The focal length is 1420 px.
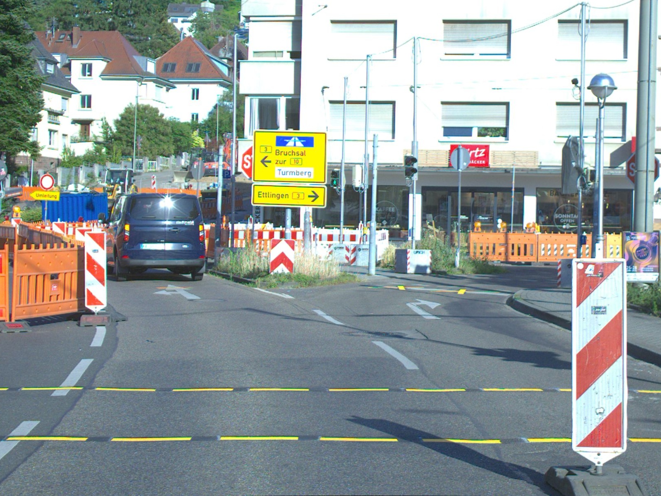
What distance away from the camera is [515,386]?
12.7 metres

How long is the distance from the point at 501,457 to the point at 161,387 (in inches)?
168

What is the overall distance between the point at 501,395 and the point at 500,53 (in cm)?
4102

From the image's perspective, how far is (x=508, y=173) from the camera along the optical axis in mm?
51709

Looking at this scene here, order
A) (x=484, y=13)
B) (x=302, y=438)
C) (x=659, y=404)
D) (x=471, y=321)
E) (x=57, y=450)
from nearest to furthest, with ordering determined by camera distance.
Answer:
(x=57, y=450)
(x=302, y=438)
(x=659, y=404)
(x=471, y=321)
(x=484, y=13)

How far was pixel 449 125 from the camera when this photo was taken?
52.1 metres

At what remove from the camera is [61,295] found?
63.6 feet

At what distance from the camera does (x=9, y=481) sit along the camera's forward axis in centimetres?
793

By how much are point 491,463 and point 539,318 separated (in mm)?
12944

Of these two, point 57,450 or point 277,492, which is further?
point 57,450

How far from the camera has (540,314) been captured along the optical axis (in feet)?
74.2

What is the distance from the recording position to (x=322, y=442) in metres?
9.42

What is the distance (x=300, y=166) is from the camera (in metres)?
32.4

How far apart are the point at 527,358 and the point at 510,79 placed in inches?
1477

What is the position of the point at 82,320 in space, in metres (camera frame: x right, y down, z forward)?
(-3.50, 1.02, 20.06)

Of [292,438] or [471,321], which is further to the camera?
[471,321]

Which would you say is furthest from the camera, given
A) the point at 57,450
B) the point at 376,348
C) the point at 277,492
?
the point at 376,348

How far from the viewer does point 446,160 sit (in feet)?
167

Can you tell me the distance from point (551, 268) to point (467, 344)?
24075mm

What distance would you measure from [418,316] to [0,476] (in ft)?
45.2

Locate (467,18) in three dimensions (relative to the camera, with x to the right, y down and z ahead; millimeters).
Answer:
(5041, -8383, 51965)

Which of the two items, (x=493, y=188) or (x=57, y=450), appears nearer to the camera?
(x=57, y=450)

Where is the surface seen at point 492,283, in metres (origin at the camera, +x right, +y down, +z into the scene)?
(3.63, 0.79, 31.64)
